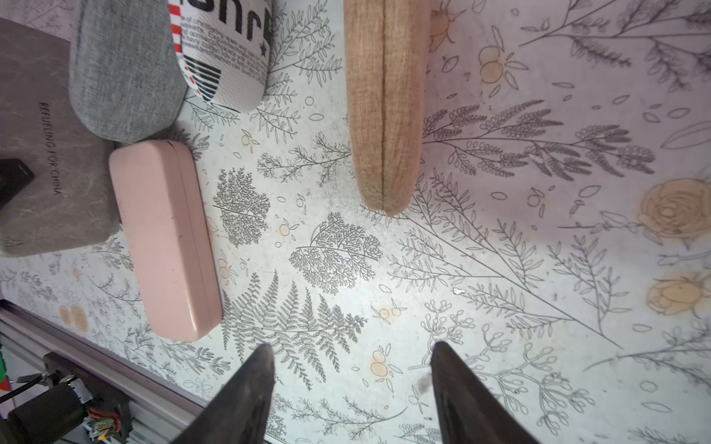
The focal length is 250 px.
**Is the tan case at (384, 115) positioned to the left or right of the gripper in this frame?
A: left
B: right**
B

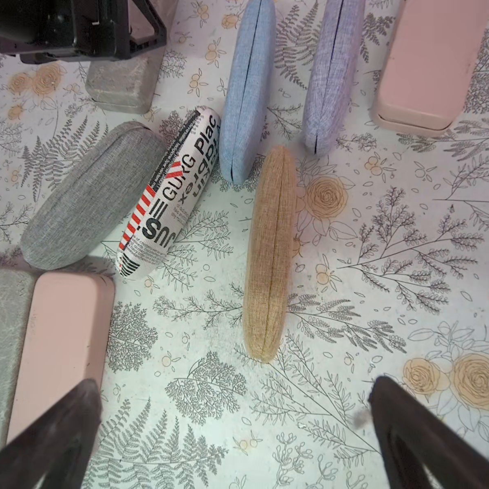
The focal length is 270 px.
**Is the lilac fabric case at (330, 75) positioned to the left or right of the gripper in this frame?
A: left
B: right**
B

